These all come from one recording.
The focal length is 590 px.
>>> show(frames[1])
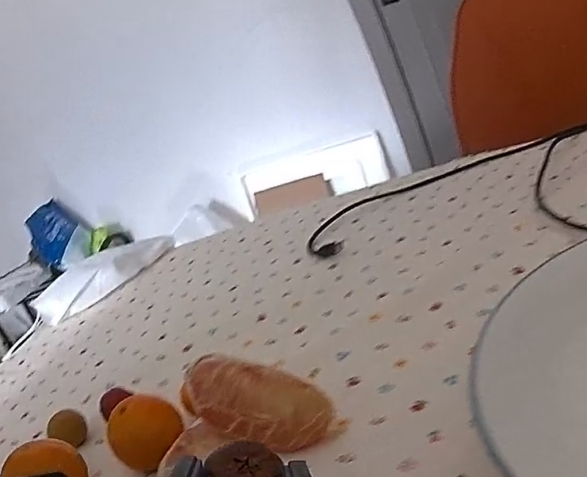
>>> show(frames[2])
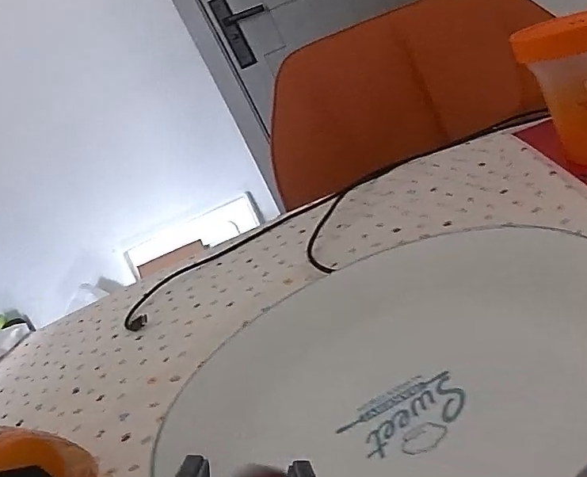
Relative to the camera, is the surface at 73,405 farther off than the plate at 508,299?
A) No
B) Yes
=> B
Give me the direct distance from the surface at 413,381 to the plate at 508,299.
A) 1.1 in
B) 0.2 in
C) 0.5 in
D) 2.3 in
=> D
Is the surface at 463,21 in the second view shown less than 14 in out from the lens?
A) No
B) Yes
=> A
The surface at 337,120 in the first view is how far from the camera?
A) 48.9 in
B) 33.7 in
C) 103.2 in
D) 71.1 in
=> D
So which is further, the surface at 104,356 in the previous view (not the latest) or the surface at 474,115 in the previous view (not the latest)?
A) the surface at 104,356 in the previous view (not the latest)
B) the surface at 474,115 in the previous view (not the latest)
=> B
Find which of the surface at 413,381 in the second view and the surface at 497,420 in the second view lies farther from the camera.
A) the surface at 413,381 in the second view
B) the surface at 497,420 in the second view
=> A
